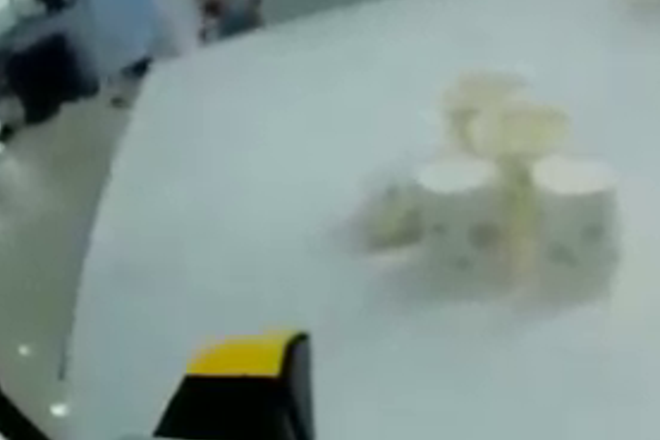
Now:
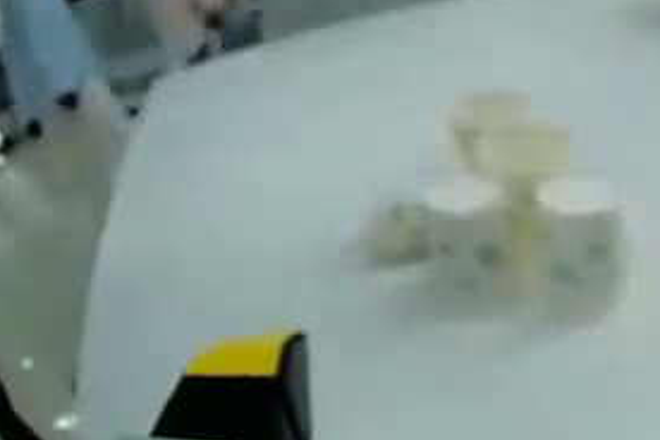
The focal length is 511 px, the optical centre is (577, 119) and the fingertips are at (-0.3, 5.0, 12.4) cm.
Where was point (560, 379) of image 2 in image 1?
[555, 361]
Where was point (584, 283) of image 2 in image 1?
[580, 263]
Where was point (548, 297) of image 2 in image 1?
[543, 277]
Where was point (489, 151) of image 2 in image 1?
[483, 131]
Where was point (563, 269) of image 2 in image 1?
[558, 249]
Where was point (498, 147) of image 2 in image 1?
[493, 126]
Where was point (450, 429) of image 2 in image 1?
[444, 412]
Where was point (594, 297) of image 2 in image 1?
[589, 277]
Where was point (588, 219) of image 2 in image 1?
[584, 200]
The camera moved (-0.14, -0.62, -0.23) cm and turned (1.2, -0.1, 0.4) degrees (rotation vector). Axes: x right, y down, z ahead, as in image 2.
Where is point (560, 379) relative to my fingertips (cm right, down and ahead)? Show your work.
In image 1: (555, 361)
Lens distortion: too large to triangulate
Depth ≈ 27.4 cm
Right of the camera ≈ -1.0 cm
Down from the camera ≈ 15.4 cm
From the fingertips = (right, down, depth) - fingertips = (-1.0, 15.4, 27.4) - (-0.3, 5.0, 12.4) = (-0.7, 10.4, 15.0) cm
Is that point where the fingertips would close? no
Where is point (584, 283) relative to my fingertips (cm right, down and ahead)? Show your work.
In image 1: (580, 263)
Lens distortion: small
With the camera's turn undone = (580, 263) rotated by (-1.2, 0.1, -0.4) degrees = (582, 275)
Shift in y = 275 - 283 = -8 px, too small to triangulate
Depth ≈ 30.5 cm
Right of the camera ≈ 0.4 cm
Down from the camera ≈ 10.2 cm
From the fingertips = (right, down, depth) - fingertips = (0.4, 10.2, 30.5) - (-0.3, 5.0, 12.4) = (0.7, 5.2, 18.1) cm
Is that point where the fingertips would close? no
